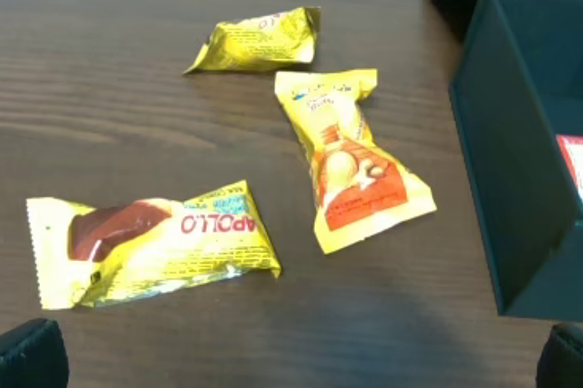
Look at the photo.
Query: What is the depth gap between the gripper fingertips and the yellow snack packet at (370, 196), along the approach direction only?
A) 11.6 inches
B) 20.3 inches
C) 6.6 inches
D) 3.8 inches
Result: C
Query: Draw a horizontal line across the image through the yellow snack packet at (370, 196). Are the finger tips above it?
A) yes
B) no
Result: B
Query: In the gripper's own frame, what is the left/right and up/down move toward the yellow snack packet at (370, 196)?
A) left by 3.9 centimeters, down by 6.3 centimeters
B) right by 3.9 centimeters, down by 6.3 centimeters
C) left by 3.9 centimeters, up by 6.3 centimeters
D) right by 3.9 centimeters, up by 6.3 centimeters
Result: B
